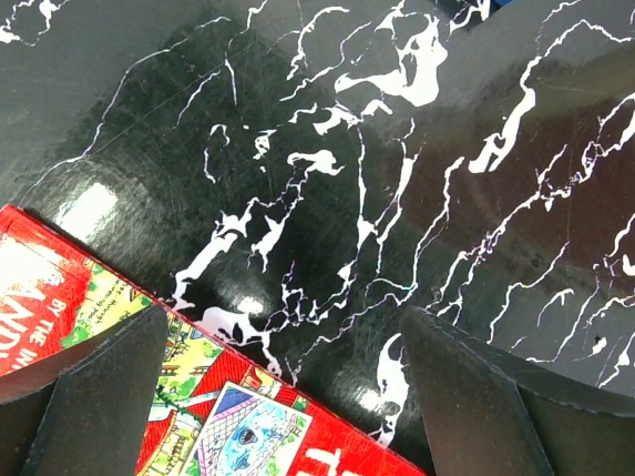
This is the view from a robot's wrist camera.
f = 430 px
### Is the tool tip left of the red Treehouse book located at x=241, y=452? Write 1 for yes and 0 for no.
0

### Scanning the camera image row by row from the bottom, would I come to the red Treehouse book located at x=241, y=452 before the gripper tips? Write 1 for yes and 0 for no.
1

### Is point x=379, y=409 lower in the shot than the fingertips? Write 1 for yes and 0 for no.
1

